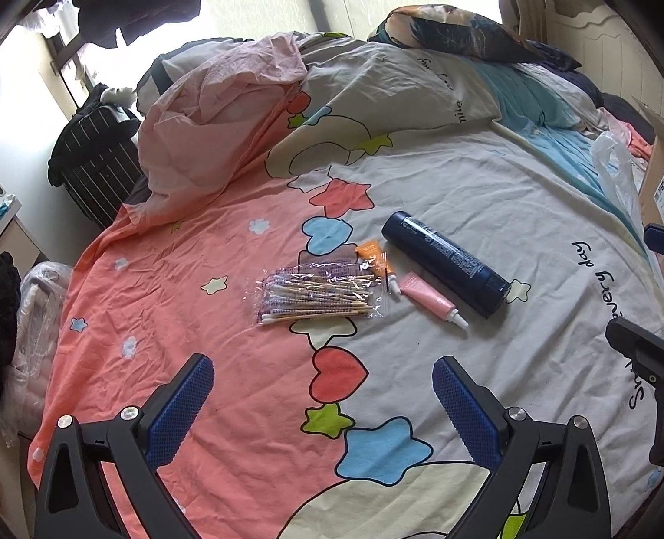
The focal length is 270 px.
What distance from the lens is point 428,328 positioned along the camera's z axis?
20.9 cm

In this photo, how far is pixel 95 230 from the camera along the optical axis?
2.126 ft

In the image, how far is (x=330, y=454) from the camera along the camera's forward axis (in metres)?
0.164

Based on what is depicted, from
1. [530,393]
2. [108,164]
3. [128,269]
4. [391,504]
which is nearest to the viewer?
[391,504]

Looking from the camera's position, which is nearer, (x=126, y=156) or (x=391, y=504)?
(x=391, y=504)

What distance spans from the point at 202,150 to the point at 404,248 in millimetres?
351

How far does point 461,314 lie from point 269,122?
402mm

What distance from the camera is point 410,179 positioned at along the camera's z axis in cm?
33.3

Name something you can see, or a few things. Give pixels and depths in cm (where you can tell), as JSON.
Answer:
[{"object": "bunched pink duvet", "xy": [228, 110], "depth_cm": 36.9}, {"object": "dark pillow", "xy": [458, 32]}, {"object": "pink tube", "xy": [428, 299], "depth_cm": 21.6}, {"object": "striped suitcase", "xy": [98, 166]}, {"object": "dark blue bottle", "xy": [446, 262], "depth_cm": 21.5}, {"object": "small orange tube", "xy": [375, 257], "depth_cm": 25.8}]

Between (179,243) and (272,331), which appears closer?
(272,331)

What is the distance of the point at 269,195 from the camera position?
378 mm

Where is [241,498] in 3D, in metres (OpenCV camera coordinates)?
(-0.071, 0.182, 0.145)

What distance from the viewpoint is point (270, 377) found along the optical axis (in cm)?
20.9

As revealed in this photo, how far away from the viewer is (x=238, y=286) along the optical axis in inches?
11.02

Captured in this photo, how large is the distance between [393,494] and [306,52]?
0.652 m

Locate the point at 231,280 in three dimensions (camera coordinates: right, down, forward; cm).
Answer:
(-11.4, 1.2, 28.9)

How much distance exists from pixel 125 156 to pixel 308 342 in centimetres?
81.3

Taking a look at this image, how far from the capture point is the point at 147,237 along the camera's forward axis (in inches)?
15.77
